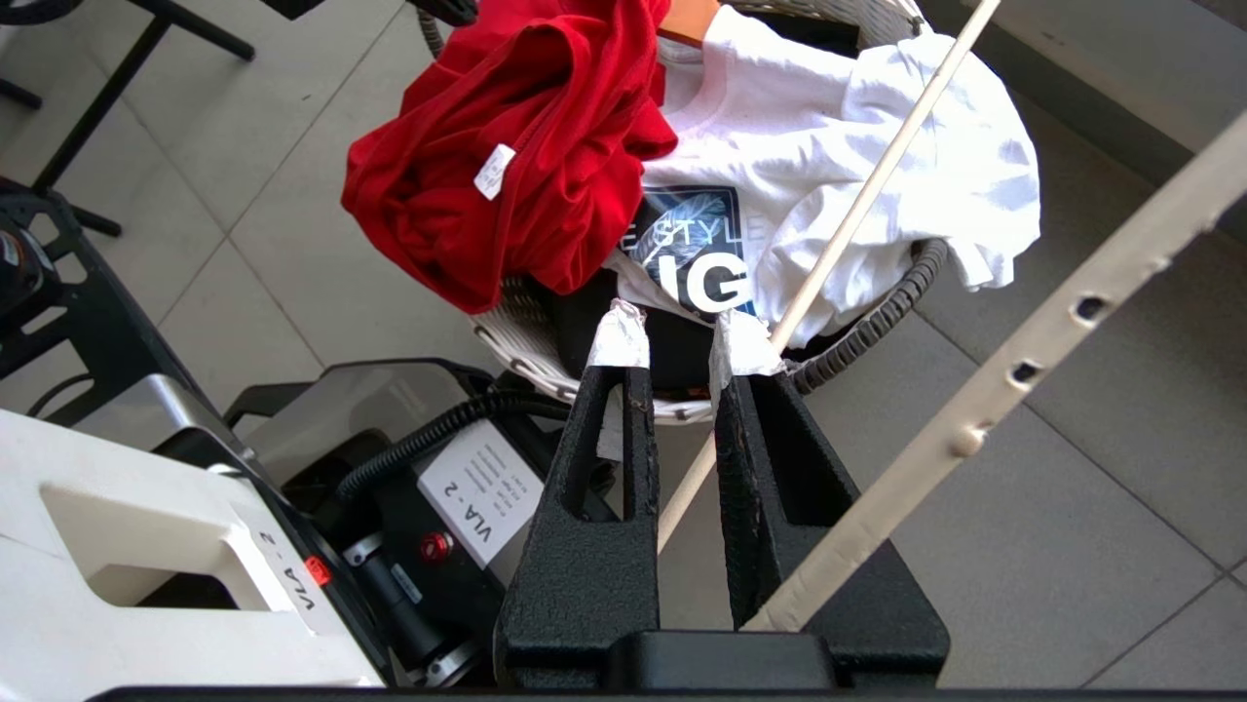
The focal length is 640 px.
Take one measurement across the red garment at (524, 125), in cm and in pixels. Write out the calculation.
Real size ≈ 16.8 cm
Edge pixels: (443, 52), (629, 220)
Size in pixels = √((629 − 443)² + (220 − 52)²) = 251 px
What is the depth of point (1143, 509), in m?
0.589
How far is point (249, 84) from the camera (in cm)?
104.5
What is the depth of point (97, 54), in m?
1.178
